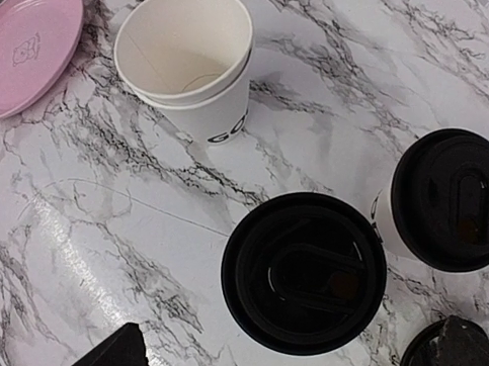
Only counting the approach direction, the black lid located at (303, 267) is forward of the fingertip plane by 7.0 centimetres.
Centering the tool tip on the black lid located at (303, 267) calls for a sideways translation of 0.6 centimetres to the right.
